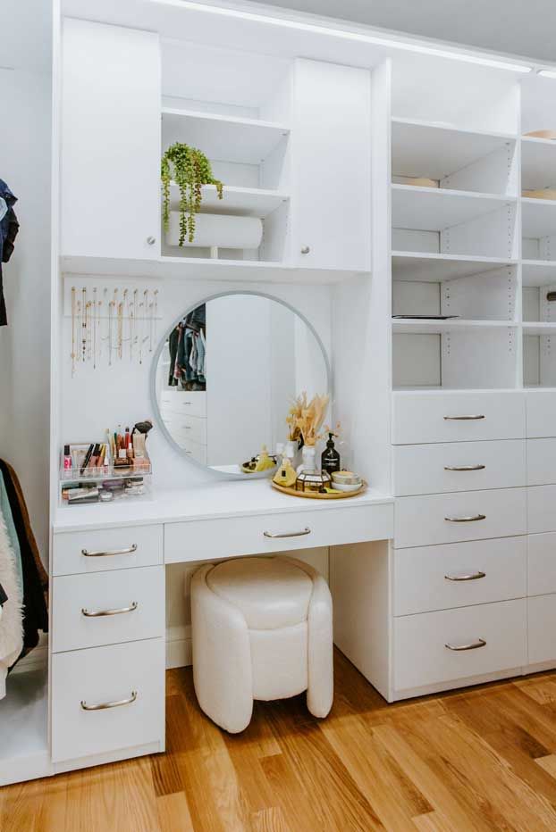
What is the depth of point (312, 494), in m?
2.13
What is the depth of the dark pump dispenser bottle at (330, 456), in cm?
239.1
